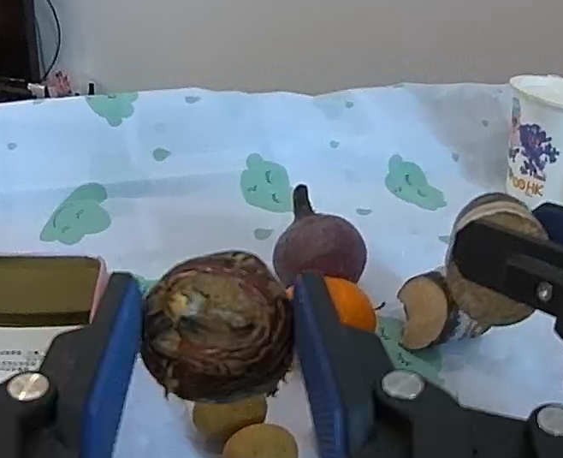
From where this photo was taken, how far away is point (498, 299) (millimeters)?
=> 154 millimeters from the camera.
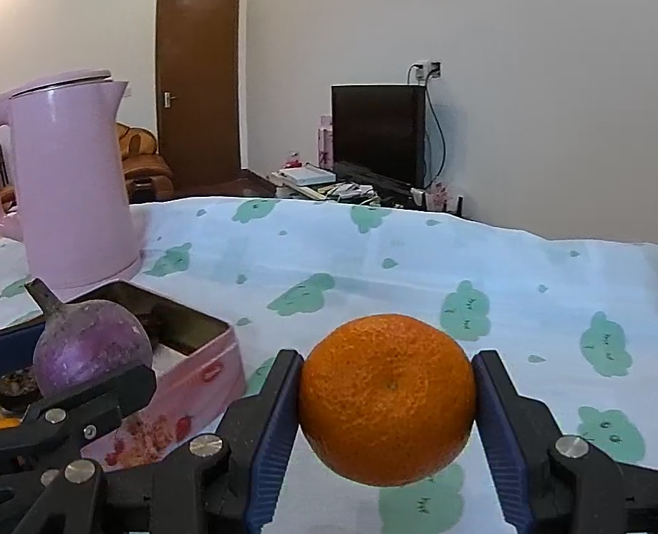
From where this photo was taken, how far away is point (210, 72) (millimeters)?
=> 4022 millimeters from the camera.
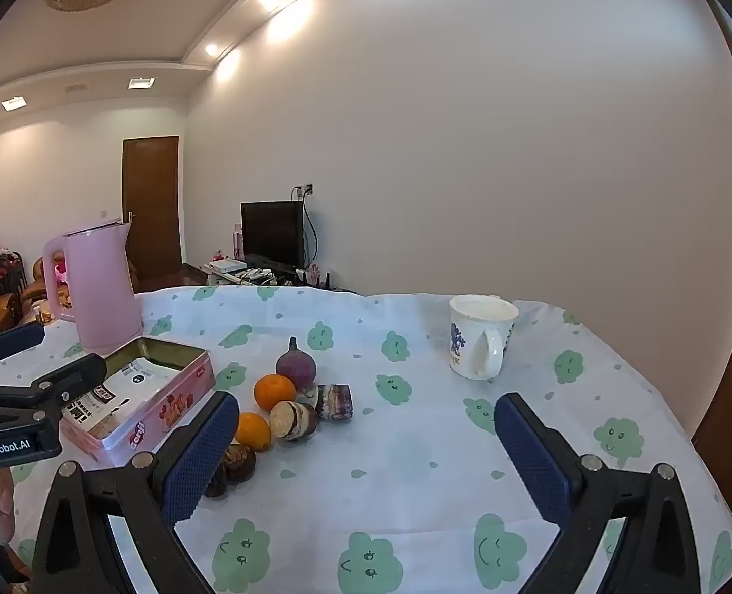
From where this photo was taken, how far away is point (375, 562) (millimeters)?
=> 158 millimeters from the camera.
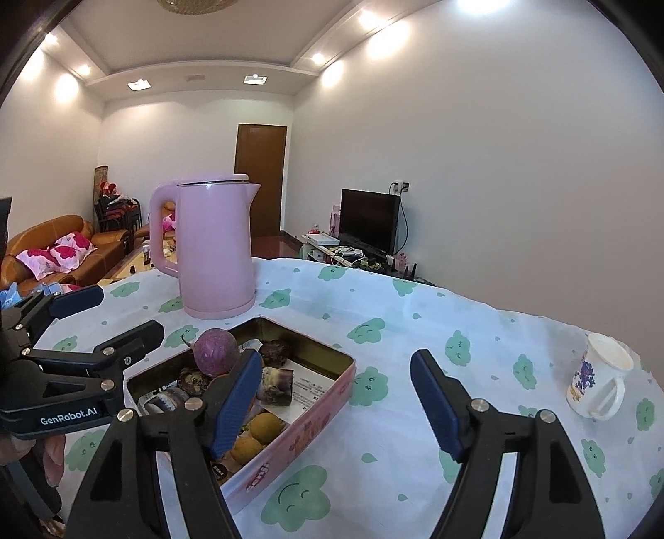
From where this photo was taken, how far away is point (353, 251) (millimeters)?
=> 2052 millimeters from the camera.
